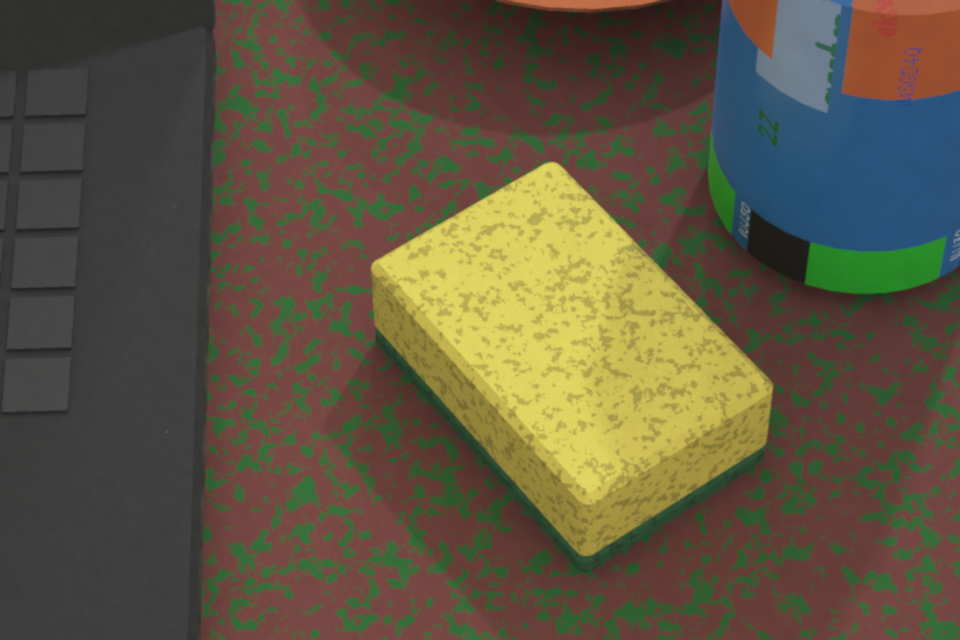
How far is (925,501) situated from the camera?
0.724 m

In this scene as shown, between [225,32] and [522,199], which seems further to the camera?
[225,32]

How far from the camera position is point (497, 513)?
2.372 ft

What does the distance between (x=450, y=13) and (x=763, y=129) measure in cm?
13.0

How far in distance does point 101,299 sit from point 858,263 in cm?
18.9

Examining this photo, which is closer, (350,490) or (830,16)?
(830,16)

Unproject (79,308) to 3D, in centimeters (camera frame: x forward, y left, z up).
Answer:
(74.6, 10.0, 0.3)

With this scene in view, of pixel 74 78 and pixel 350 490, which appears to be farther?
pixel 74 78

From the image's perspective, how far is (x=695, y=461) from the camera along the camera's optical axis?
70.7 centimetres

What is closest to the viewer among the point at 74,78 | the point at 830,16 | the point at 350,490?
the point at 830,16

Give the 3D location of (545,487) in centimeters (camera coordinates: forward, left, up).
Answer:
(70.3, -1.5, -3.9)

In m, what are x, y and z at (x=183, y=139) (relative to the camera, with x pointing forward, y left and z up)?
(0.779, 0.077, 0.047)

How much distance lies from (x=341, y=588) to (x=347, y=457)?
0.038 meters

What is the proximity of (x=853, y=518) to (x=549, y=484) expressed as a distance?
7.8 cm

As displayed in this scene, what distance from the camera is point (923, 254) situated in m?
0.746

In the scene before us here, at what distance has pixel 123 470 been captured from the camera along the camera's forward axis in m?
0.717

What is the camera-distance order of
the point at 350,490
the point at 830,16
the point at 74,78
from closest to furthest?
the point at 830,16 → the point at 350,490 → the point at 74,78

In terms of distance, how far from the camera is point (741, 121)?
0.732 m

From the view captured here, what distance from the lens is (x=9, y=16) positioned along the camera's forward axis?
80.2 cm

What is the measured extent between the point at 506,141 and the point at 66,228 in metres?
0.119

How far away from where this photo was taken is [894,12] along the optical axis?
0.672 metres

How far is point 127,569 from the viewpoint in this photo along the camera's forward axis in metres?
0.700

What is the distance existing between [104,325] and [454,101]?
0.121 meters
